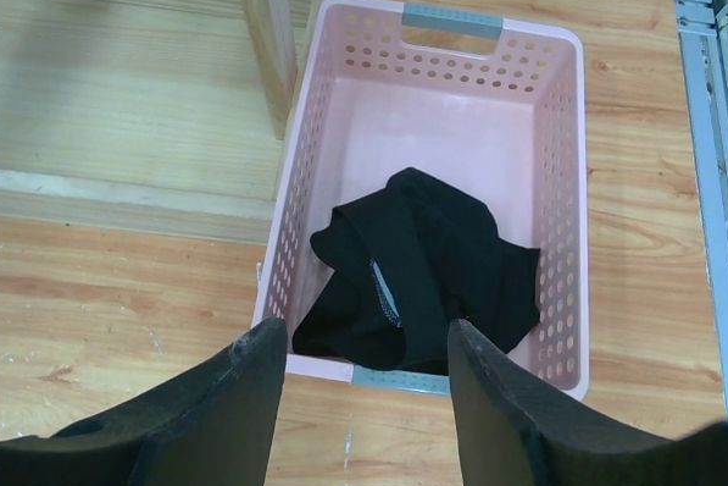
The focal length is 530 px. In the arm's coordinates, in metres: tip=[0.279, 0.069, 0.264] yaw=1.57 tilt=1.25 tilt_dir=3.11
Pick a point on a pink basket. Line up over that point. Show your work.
Pink basket: at (470, 116)
Where the gripper would land: (354, 419)
Offset right in the image ~ 0.099 m
Offset up in the image ~ 0.267 m
Image right, in the arm's axes = (cos(yaw), sin(yaw)) = (cos(1.57), sin(1.57)) = (0.001, 1.000)
Image up, in the arm's axes = (-sin(yaw), cos(yaw)) = (-1.000, 0.001)
Move = offset right * image right + offset up * image up = 0.099 * (0.001, 1.000) + 0.267 * (-1.000, 0.001) = (-0.267, 0.099) m
Target = tip + move = (0.279, 0.069) + (-0.267, 0.099) = (0.012, 0.168) m
Distance to move = sqrt((-0.267)**2 + 0.099**2) = 0.285 m
Already lined up (within 0.02 m)? 0.285 >= 0.02, so no
